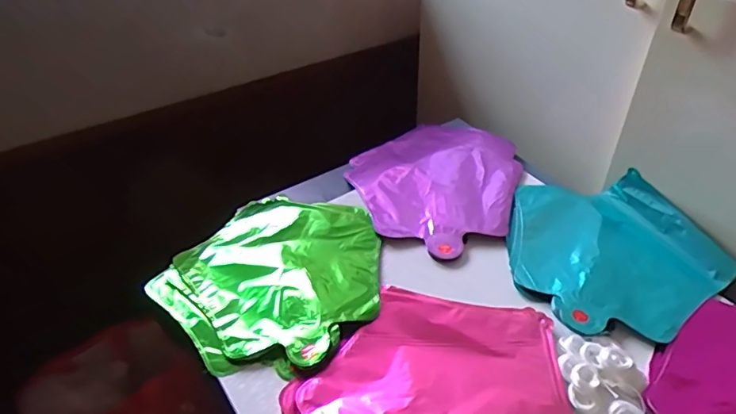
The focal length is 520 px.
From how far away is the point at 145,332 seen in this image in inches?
42.20

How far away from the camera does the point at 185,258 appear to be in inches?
24.46

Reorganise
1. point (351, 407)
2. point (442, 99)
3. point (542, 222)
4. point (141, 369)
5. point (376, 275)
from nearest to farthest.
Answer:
1. point (351, 407)
2. point (376, 275)
3. point (542, 222)
4. point (141, 369)
5. point (442, 99)

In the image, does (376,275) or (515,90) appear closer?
(376,275)

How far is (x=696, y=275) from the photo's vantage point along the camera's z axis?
583 millimetres

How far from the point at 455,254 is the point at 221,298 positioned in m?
0.28

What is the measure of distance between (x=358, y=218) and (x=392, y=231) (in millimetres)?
50

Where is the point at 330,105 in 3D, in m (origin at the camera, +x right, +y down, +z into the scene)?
(-0.093, -0.253, 1.291)

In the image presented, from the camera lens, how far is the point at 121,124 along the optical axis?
98.6cm

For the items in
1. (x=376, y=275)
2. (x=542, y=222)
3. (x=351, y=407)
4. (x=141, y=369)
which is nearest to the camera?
(x=351, y=407)

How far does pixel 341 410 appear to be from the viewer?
1.525 ft

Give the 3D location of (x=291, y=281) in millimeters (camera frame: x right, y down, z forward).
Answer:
(-84, 81, 571)

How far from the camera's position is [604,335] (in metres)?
0.52

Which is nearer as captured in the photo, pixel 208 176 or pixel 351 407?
pixel 351 407

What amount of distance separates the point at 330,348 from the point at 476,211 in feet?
0.89

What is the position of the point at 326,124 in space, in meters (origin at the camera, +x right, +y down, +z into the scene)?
(-0.106, -0.209, 1.326)

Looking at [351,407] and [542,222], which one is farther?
[542,222]

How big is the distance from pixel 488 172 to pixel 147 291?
0.47 metres

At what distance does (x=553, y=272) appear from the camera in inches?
23.06

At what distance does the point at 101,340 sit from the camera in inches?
40.98

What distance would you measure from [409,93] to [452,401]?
0.98 meters

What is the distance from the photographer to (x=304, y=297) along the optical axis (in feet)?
1.83

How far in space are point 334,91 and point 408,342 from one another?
0.85 meters
